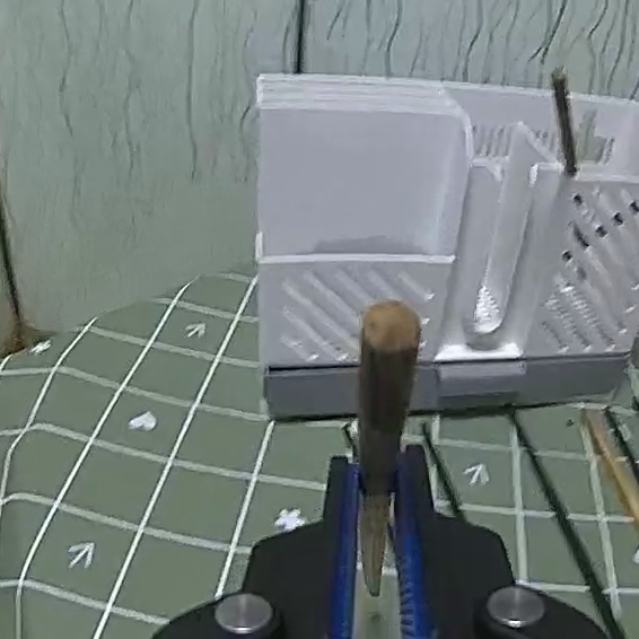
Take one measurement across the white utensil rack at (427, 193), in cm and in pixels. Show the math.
Physical span: about 19.3 cm
Edge pixels: (473, 85), (473, 404)
Span in the image = 404 - 85 = 319 px
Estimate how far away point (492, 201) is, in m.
0.358
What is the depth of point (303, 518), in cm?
34.7
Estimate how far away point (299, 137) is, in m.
0.341
